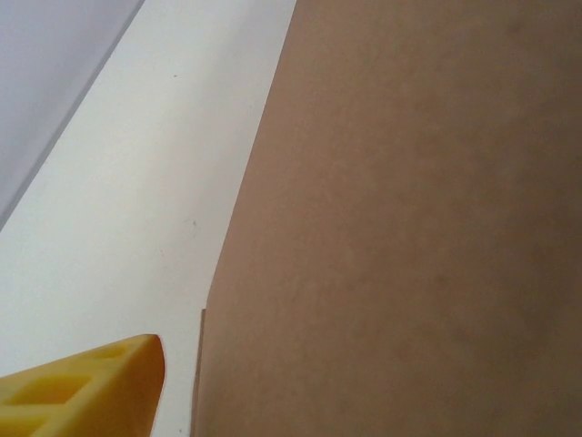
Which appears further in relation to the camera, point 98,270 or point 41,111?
point 41,111

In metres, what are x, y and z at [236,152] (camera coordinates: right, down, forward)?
(-0.046, -0.059, 0.319)

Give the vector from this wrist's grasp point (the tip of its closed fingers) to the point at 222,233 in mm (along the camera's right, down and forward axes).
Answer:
(-57, -22, 204)

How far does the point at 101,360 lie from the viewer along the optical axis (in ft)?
0.248

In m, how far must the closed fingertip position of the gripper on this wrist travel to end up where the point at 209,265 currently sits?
0.210

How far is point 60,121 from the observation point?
1.471ft

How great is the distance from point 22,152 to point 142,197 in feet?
0.682

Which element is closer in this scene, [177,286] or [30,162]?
[177,286]

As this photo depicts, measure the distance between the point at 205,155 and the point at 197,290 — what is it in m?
0.124

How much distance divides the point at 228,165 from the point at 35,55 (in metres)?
0.283

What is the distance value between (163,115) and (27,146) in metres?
0.197

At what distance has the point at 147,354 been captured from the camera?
8.4 cm

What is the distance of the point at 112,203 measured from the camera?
0.357 metres

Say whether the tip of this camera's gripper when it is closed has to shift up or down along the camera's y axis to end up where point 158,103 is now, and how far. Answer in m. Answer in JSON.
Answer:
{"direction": "up", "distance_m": 0.157}

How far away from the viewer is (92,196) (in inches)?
14.60

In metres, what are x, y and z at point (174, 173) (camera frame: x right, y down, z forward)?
(-0.108, -0.043, 0.338)

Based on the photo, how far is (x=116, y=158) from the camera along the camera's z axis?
375 mm

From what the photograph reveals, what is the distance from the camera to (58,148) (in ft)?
1.373

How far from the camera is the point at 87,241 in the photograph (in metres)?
0.353

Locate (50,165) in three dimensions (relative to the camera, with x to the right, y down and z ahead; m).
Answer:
(-0.279, -0.062, 0.415)

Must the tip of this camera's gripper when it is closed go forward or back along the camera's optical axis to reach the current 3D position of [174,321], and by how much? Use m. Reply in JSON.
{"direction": "forward", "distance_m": 0.195}

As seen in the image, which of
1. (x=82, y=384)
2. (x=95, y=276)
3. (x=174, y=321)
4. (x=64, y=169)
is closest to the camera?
(x=82, y=384)

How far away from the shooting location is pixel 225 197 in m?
0.308

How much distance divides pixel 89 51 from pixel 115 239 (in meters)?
0.265

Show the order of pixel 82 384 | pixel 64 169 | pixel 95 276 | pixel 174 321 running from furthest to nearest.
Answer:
pixel 64 169
pixel 95 276
pixel 174 321
pixel 82 384

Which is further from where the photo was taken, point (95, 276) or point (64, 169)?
point (64, 169)

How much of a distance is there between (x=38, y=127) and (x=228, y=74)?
26.0 cm
